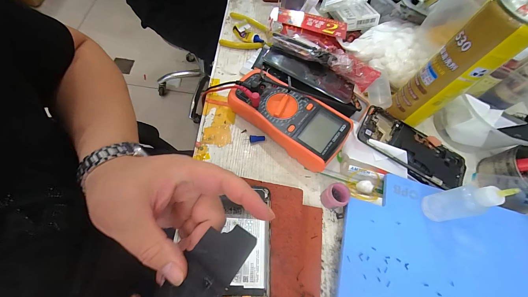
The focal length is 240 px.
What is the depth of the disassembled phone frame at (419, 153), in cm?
36.1
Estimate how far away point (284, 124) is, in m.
0.329
